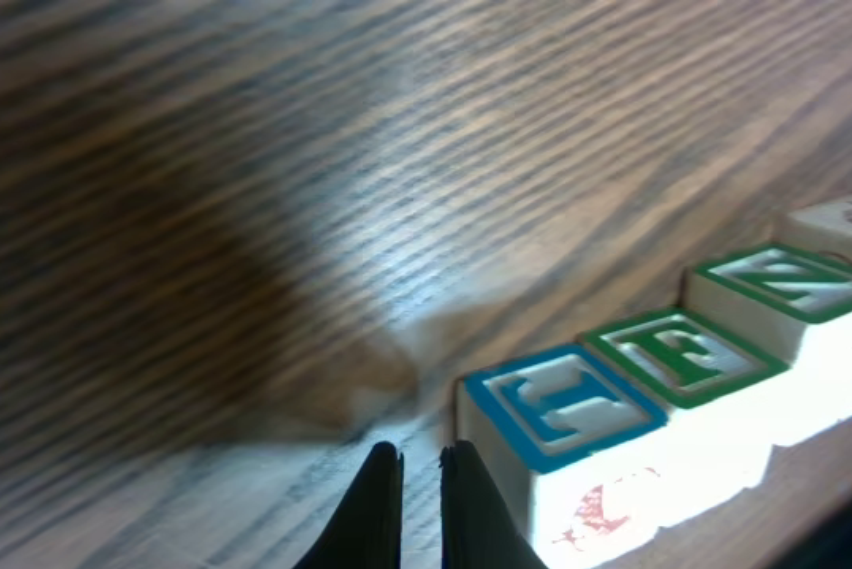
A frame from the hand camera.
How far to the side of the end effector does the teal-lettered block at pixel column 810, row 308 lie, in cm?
7.8 centimeters to the right.
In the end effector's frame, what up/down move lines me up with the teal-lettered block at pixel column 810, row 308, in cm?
2.4 centimeters up.
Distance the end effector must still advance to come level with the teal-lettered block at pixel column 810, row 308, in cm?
About 1.8 centimeters.
